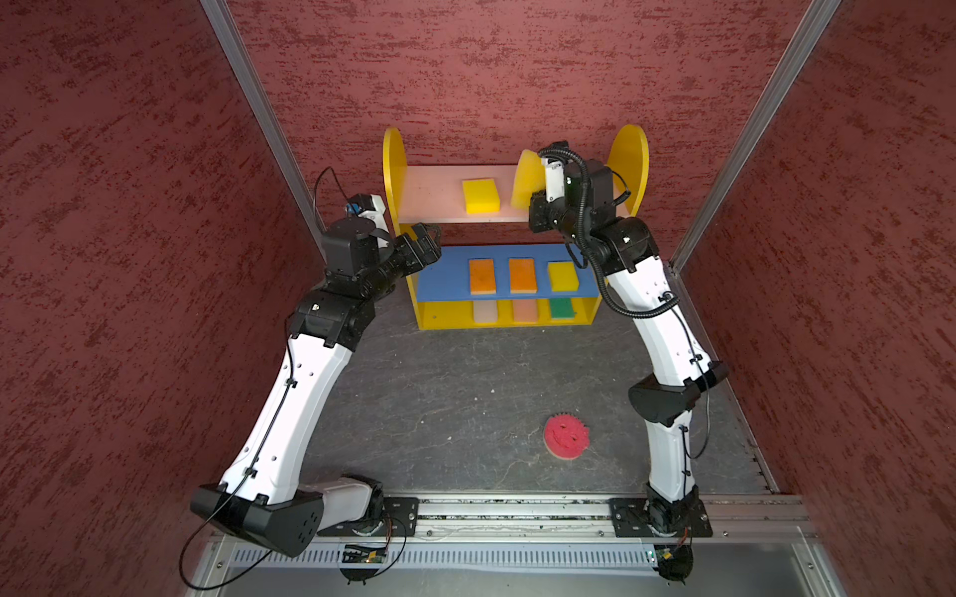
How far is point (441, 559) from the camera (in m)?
0.711
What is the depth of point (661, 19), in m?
0.740
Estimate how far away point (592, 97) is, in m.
0.851
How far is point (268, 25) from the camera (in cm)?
75.2
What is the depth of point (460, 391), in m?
0.938
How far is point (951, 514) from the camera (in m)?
0.528
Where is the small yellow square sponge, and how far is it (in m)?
(564, 279), 0.962 m
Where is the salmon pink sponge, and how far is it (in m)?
(525, 310), 1.059 m
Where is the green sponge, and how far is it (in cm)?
(561, 307), 107.9 cm
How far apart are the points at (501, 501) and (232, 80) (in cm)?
109.8
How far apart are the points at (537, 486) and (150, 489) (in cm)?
70.3
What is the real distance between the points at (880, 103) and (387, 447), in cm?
117.0
